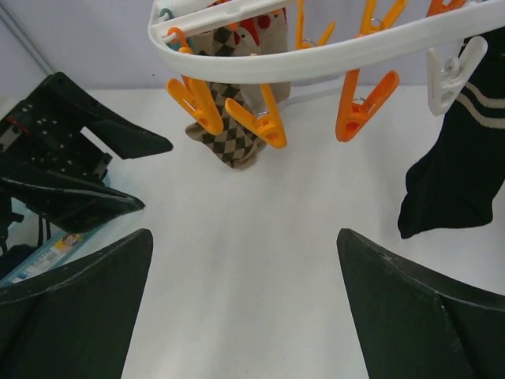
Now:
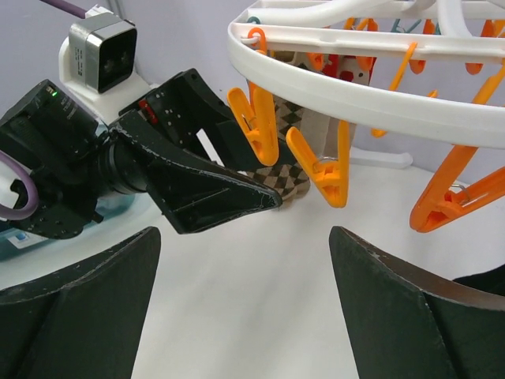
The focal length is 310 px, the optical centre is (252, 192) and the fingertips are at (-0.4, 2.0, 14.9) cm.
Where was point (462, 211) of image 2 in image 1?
[367, 116]
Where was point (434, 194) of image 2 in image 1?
[343, 110]
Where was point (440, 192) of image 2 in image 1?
[347, 107]
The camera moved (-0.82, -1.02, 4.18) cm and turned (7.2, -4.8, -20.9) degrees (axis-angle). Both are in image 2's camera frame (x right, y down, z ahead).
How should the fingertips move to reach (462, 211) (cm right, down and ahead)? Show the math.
In image 1: (367, 116)
Lens distortion: small
With the camera's turn undone = (367, 116) rotated by (-7.2, 4.8, 20.9) degrees = (408, 205)
Parallax in x = 408 - 462 = -54 px
Pixels from centre = 408 - 252 = 156 px
Depth = (focal length × move right - pixels from centre × move ahead) / parallax = (310 × (-0.82) - 156 × 4.18) / (-54) = (-254.2 - 652.08) / (-54) = -906.28 / (-54) = 16.8 cm
Right of the camera ≈ 11.6 cm
Down from the camera ≈ 1.1 cm
From the fingertips = (right, down, depth) - fingertips = (11.6, 1.1, 16.8) - (-0.4, 2.0, 14.9) = (12.0, -0.9, 1.9) cm
Between the fingers? no
